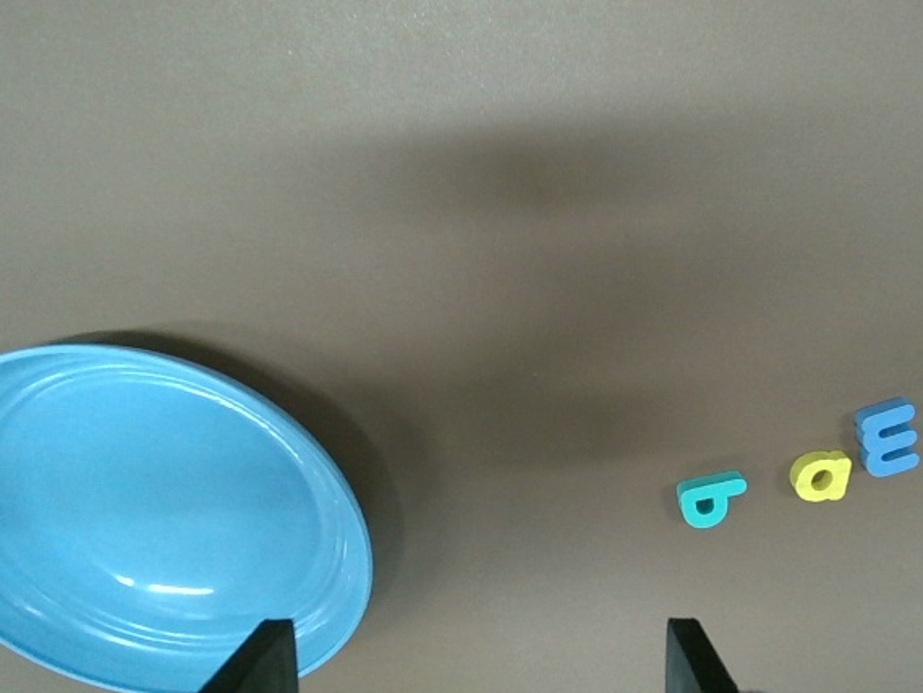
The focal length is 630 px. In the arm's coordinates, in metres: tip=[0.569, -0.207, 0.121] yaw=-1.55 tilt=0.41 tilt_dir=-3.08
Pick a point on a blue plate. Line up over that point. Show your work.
Blue plate: at (174, 517)
Spot straight below the gripper: (491, 399)
Error right in the picture ≈ -0.150 m
Error up in the picture ≈ -0.052 m
Picture right, in the arm's axes = (cos(yaw), sin(yaw)) = (cos(-1.55), sin(-1.55)) = (0.021, -1.000)
Picture up, in the arm's axes = (-sin(yaw), cos(yaw)) = (1.000, 0.021)
Move = error right × picture right + error up × picture up = -0.150 × (0.021, -1.000) + (-0.052) × (1.000, 0.021) = (-0.055, 0.149) m
Target = tip + move = (0.569, -0.207) + (-0.055, 0.149) = (0.514, -0.058) m
Distance to move = √((-0.055)² + 0.149²) = 0.159 m
Lined up already (within 0.02 m)? 0.159 ≥ 0.02, so no
